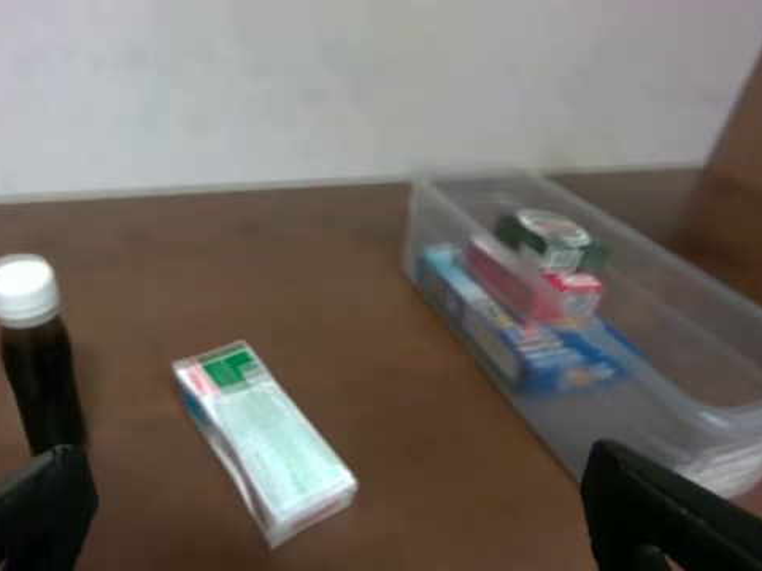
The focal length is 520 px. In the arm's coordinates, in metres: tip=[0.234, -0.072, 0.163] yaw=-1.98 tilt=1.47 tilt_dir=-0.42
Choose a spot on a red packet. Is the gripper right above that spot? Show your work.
Red packet: pixel (537, 286)
Going straight down, the gripper lands: below the image
Offset right in the image ≈ 0.138 m
Offset up in the image ≈ 0.204 m
Image right, in the arm's axes = (cos(yaw), sin(yaw)) = (cos(-1.98), sin(-1.98)) = (-0.398, -0.917)
Image up, in the arm's axes = (-sin(yaw), cos(yaw)) = (0.917, -0.398)
Move = offset right * image right + offset up * image up = 0.138 * (-0.398, -0.917) + 0.204 * (0.917, -0.398) = (0.132, -0.208) m
Target = tip + move = (0.234, -0.072) + (0.132, -0.208) = (0.366, -0.280) m
Length of the move = sqrt(0.132^2 + (-0.208)^2) = 0.246 m
Lined up (within 0.02 m)? 0.246 >= 0.02, so no
